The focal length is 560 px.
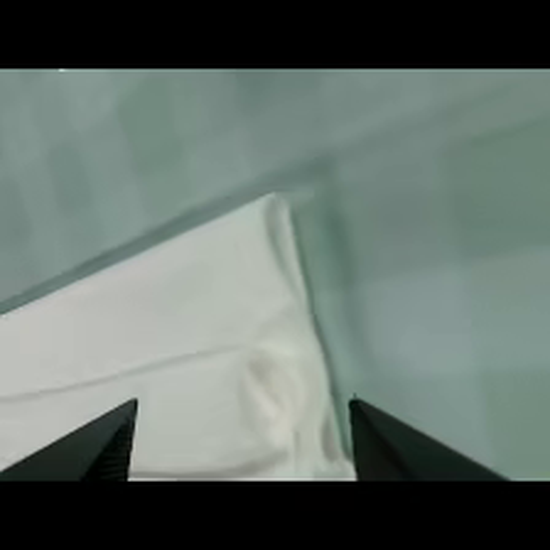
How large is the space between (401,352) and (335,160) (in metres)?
0.081

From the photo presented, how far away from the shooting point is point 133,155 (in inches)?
11.70

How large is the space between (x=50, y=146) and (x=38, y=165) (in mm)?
21

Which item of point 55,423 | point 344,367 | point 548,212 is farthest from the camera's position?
point 55,423

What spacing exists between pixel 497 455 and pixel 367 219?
103mm

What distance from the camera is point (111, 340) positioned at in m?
0.354

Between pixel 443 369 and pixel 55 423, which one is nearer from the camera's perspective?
pixel 443 369

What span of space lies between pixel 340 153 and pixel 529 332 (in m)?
0.095

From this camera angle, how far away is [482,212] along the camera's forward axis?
19.2 cm

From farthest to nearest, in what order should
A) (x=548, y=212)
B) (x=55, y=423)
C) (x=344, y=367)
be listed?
(x=55, y=423)
(x=344, y=367)
(x=548, y=212)

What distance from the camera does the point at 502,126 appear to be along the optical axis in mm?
180

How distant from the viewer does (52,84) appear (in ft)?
1.067

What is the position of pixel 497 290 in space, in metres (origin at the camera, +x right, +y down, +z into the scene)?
(0.090, -0.005, 0.197)

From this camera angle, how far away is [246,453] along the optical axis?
0.299 m

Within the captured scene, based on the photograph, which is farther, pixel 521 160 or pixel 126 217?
pixel 126 217

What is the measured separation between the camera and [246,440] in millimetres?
297

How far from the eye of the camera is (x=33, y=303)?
1.332 ft

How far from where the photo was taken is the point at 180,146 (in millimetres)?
273

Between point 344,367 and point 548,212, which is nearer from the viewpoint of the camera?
point 548,212

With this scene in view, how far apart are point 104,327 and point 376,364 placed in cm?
18.6

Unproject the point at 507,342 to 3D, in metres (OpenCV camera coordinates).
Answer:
(0.095, 0.013, 0.200)

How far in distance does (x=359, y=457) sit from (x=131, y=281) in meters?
0.186

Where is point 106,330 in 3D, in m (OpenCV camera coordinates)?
(-0.083, 0.016, 0.355)
